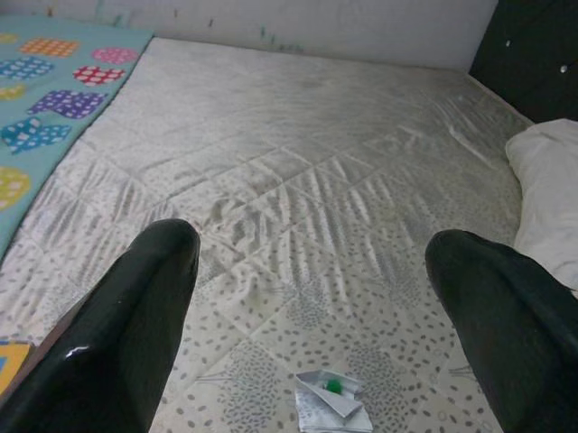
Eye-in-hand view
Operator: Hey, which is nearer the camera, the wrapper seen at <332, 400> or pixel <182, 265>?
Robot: pixel <182, 265>
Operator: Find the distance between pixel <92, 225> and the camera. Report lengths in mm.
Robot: 565 millimetres
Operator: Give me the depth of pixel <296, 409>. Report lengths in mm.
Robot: 389 millimetres
